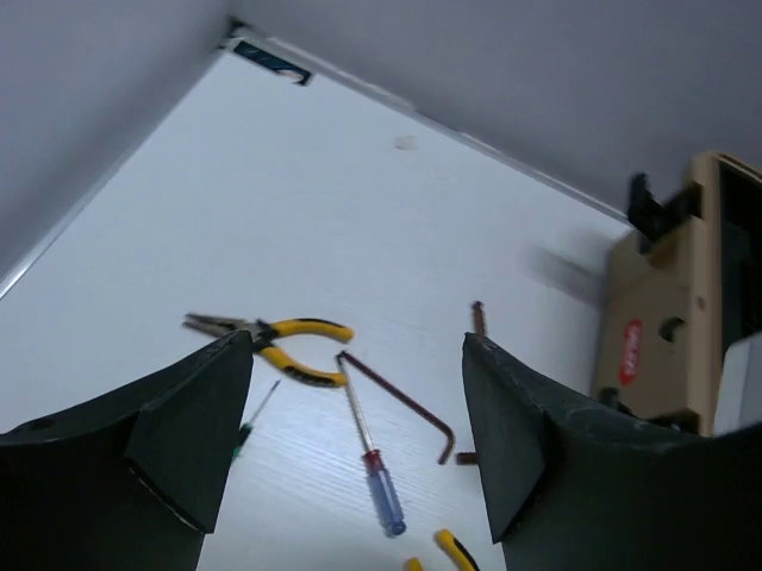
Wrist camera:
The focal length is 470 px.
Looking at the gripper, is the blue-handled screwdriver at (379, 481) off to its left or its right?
right

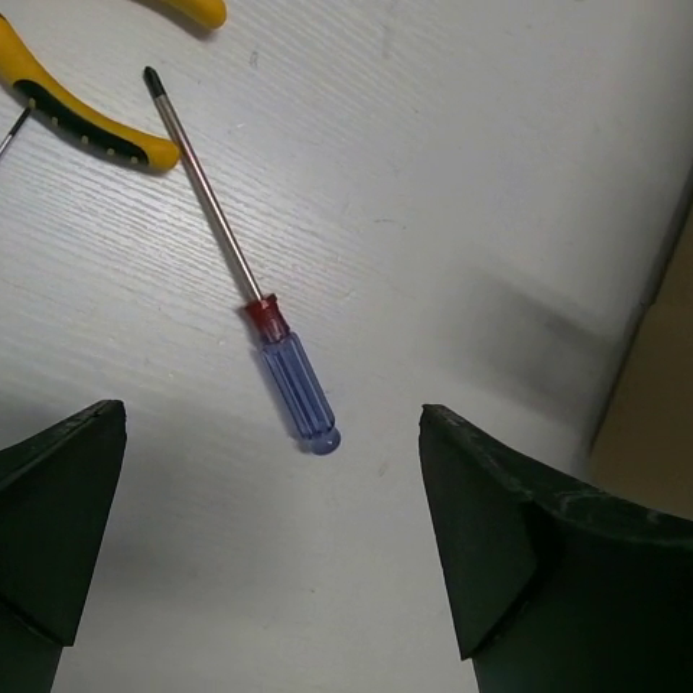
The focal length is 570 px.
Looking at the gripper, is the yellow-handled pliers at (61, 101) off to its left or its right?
left

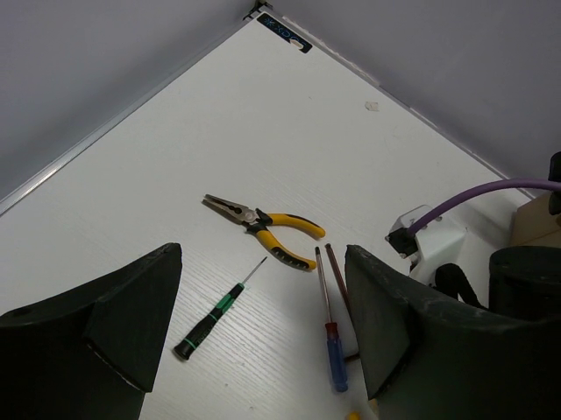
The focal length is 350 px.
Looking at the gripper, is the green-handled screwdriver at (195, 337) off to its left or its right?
left

